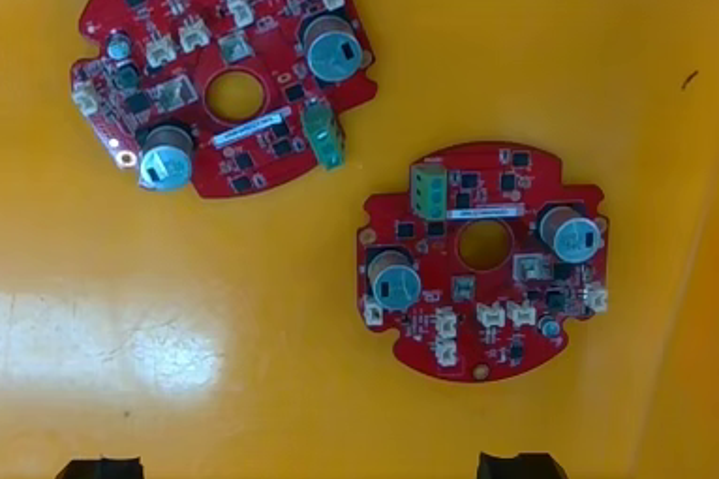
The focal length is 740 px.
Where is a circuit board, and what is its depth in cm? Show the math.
Location: (550, 252)
Endpoints: (357, 262), (605, 262)
Apparent size = 605 - 357 = 248 px
True size ~ 8.9 cm
Distance = focal length * true size / apparent size = 740 * 8.9 / 248 = 26.6 cm
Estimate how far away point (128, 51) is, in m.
0.225
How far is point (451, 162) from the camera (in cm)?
25.5
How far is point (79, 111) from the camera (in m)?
0.230
